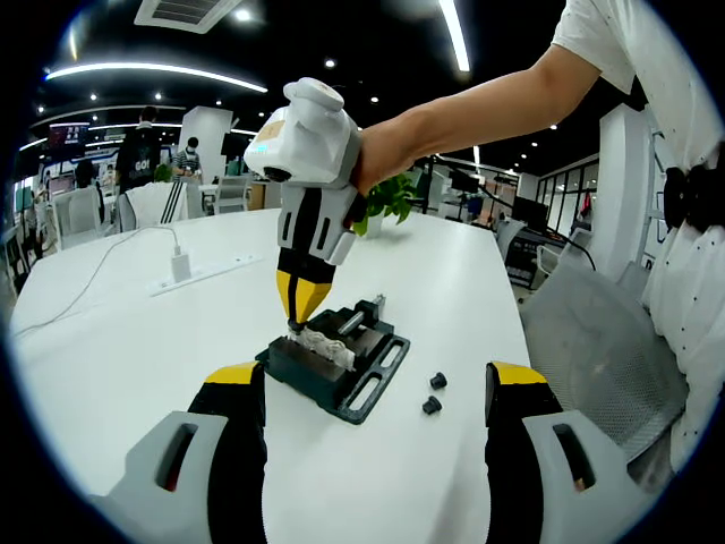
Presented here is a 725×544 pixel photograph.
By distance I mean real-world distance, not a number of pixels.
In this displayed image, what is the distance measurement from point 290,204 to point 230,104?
21.270 feet

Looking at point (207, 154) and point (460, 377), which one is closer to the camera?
point (460, 377)

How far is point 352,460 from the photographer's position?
0.488 feet

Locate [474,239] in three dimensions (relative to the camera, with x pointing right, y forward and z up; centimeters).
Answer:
(56.5, 122.4, 13.8)

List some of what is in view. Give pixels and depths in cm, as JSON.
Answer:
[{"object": "stoppers", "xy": [432, 406], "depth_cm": 20.5}, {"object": "vise", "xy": [339, 360], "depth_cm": 21.3}]

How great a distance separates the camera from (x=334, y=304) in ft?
1.30

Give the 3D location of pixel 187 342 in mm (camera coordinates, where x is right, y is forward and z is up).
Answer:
(-235, 228, -100)

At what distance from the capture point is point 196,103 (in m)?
3.64

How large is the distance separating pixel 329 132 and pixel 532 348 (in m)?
0.42

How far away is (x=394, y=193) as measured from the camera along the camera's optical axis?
2.602 feet

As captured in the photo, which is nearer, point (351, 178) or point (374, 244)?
point (351, 178)

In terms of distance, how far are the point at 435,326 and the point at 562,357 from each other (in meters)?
0.22

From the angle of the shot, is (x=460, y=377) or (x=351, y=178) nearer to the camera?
(x=351, y=178)

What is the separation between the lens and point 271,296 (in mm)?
385

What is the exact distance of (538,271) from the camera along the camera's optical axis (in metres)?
2.48

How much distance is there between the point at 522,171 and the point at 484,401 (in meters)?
7.29

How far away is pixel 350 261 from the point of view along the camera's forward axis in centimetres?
61.4

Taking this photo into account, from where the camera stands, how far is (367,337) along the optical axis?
0.28 metres
